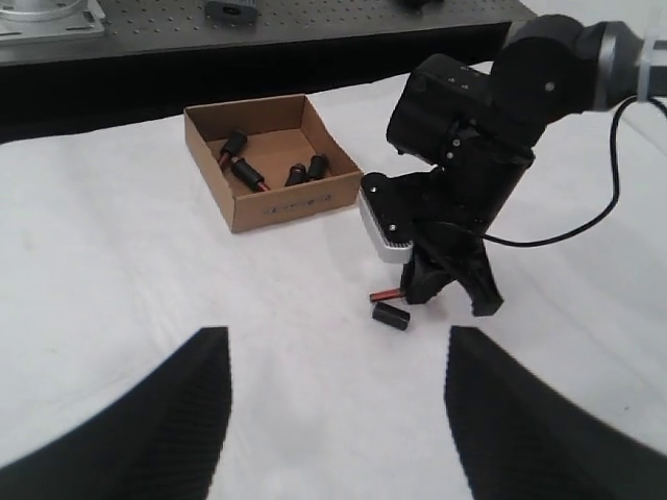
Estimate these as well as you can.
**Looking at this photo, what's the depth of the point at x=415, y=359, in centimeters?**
47.7

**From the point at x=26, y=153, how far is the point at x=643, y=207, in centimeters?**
75.5

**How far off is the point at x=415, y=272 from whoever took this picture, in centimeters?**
41.3

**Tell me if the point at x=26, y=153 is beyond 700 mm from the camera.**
no

